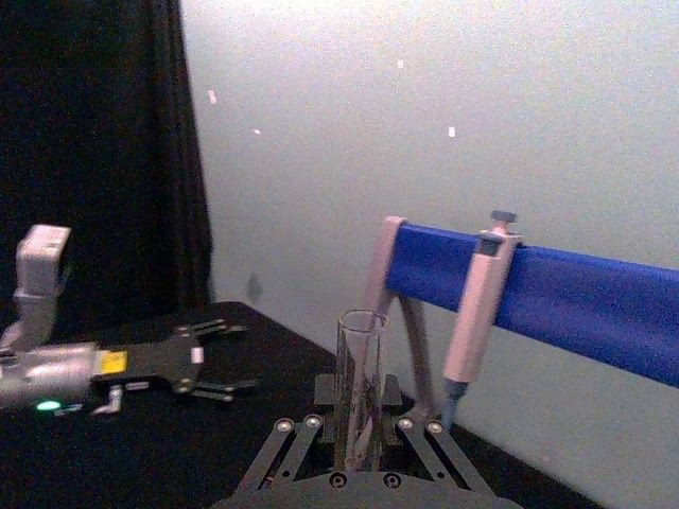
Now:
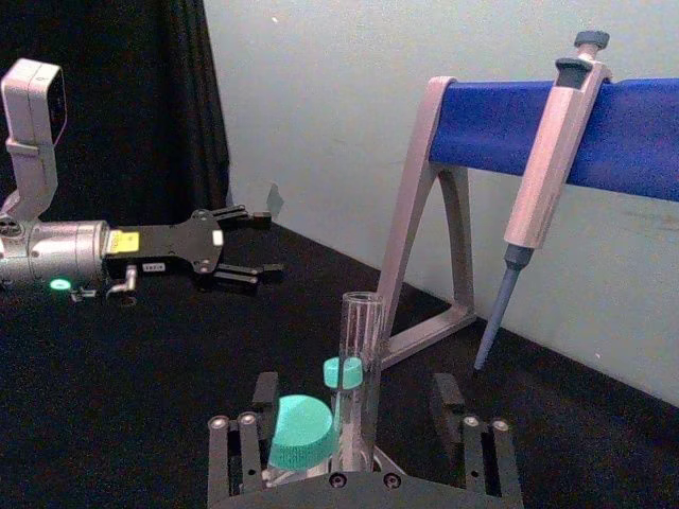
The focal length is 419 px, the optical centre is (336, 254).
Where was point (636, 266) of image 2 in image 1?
[568, 380]
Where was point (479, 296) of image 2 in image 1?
[440, 395]
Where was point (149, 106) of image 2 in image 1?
[138, 198]
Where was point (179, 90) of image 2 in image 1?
[168, 184]
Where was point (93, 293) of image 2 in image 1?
[78, 407]
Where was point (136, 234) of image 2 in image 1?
[122, 355]
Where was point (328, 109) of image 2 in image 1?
[303, 213]
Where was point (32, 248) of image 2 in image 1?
[26, 374]
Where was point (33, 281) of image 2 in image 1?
[23, 405]
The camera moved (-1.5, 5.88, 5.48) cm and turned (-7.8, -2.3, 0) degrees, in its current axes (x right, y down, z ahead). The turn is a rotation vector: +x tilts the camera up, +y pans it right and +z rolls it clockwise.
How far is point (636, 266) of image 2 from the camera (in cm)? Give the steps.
Same point in image 1: (568, 380)
Lens distortion: small
Corrected for the turn = (568, 380) rotated by (7.8, 2.3, 0) degrees = (583, 322)
Shift in y = 322 - 266 = 56 px
Pixels from centre = 322 - 254 = 68 px
Depth = (focal length · move down - pixels from centre · move ahead) / shift = (419 · 5.88 - 68 · 5.48) / 56 = (2463.72 - 372.64) / 56 = 2091.08 / 56 = 37.3 cm
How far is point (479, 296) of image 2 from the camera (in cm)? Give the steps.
Same point in image 1: (440, 395)
Lens distortion: small
Corrected for the turn = (440, 395) rotated by (7.8, 2.3, 0) degrees = (454, 335)
Shift in y = 335 - 296 = 39 px
Pixels from centre = 335 - 254 = 81 px
Depth = (focal length · move down - pixels from centre · move ahead) / shift = (419 · 5.88 - 81 · 5.48) / 39 = (2463.72 - 443.88) / 39 = 2019.84 / 39 = 51.8 cm
